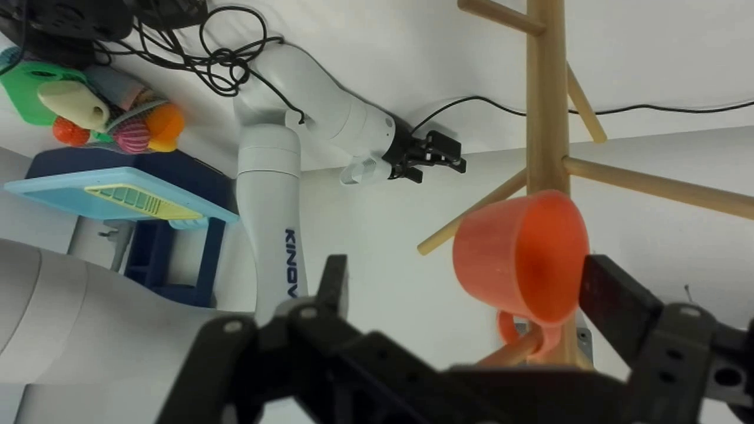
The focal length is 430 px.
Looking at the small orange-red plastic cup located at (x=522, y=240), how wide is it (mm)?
63 mm
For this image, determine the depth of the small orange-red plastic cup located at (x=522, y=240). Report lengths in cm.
19.4 cm
